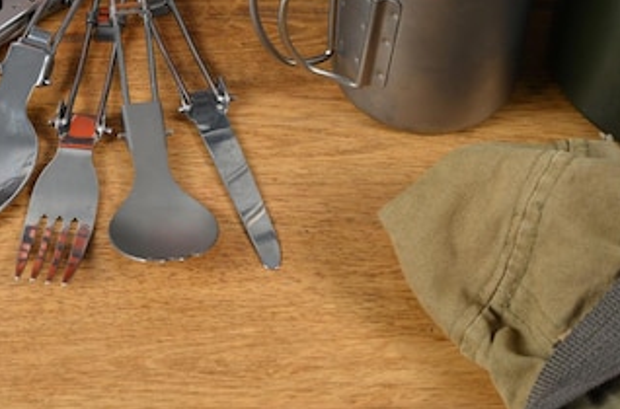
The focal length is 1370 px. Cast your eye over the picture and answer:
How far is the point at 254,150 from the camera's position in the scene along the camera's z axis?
0.66 meters

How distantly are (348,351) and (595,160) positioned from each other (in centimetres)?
13

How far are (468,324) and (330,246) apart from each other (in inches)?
3.2

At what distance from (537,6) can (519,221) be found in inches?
8.3

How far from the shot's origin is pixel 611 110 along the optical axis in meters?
0.66

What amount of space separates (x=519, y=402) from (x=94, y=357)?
0.18 m

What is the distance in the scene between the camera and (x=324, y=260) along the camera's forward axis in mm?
622

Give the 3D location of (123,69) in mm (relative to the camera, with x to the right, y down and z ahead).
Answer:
(-92, -67, 675)

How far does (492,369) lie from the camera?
0.57 metres

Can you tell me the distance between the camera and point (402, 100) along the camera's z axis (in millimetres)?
656

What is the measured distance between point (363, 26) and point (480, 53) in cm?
6

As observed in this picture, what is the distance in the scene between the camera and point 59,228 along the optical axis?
0.62m

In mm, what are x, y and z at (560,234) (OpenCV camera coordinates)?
(104, 12, 568)

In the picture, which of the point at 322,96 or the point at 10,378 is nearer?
the point at 10,378

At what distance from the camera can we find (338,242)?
627 millimetres

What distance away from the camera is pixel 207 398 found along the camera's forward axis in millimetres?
571

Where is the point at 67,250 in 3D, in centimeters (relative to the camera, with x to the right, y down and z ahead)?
(-11, 2, 62)

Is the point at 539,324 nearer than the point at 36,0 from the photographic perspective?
Yes

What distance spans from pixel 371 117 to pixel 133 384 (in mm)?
188

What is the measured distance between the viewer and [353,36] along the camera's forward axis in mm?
639
